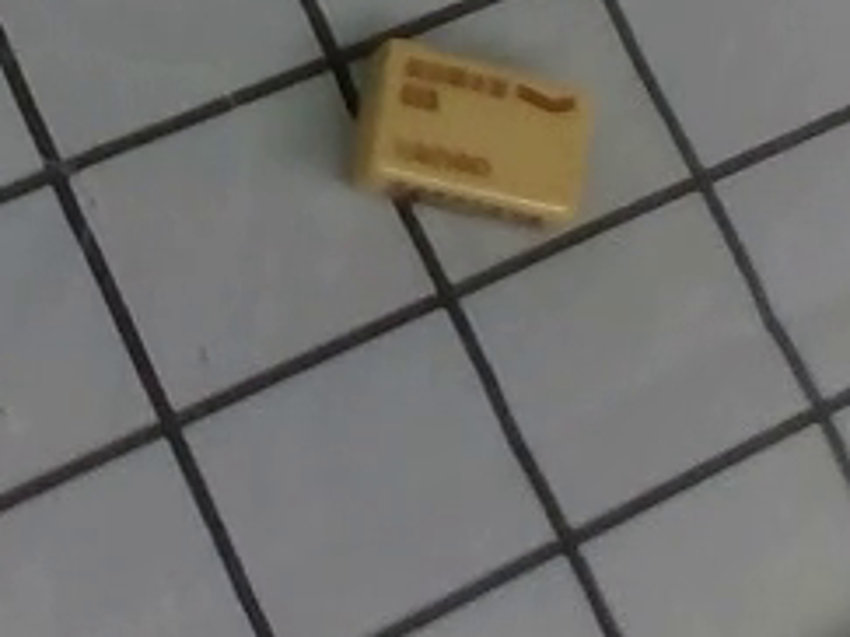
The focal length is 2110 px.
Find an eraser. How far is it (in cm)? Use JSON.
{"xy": [477, 131], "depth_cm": 32.7}
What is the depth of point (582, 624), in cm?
31.9
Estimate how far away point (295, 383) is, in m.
0.318
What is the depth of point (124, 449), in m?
0.309
